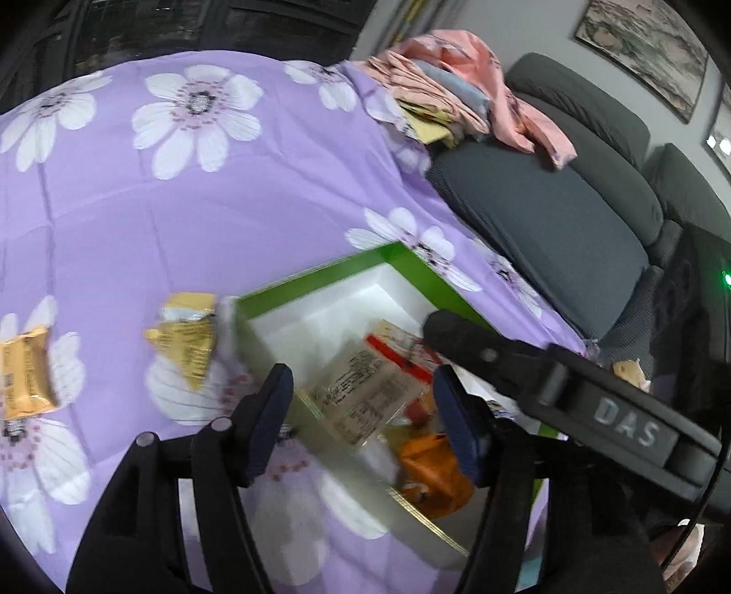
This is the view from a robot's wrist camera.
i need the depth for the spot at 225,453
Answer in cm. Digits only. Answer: 6.4
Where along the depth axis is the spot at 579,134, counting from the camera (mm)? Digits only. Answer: 561
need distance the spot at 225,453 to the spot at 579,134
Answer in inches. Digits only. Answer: 40.2
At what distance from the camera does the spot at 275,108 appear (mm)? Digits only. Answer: 398
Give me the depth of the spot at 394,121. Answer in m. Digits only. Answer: 0.500
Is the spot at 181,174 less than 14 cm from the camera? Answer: no
